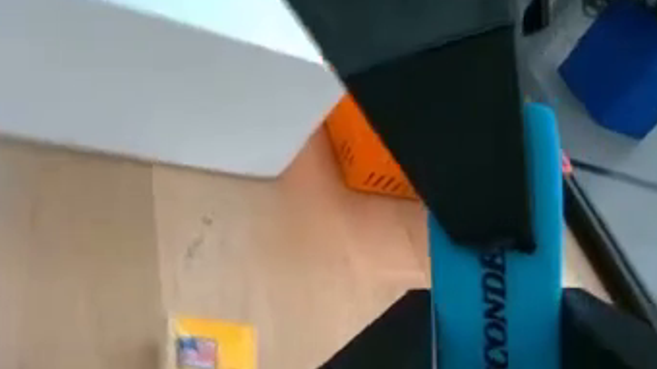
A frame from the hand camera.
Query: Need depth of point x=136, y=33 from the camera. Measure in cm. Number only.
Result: 25.7
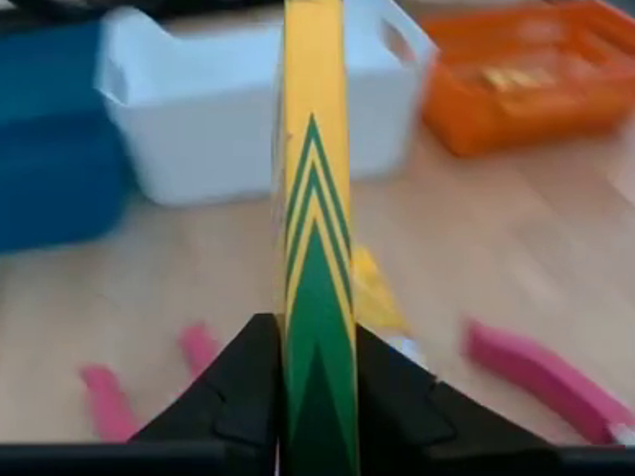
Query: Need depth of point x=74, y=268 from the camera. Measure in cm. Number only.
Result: 29.9
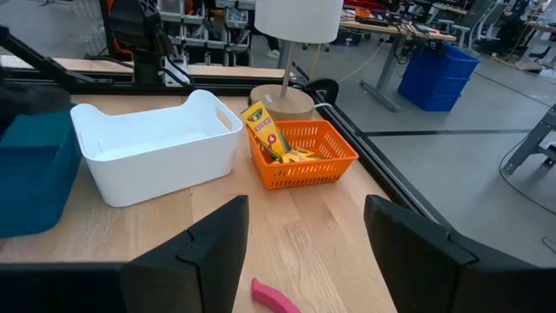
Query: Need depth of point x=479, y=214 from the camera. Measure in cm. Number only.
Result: 181.6
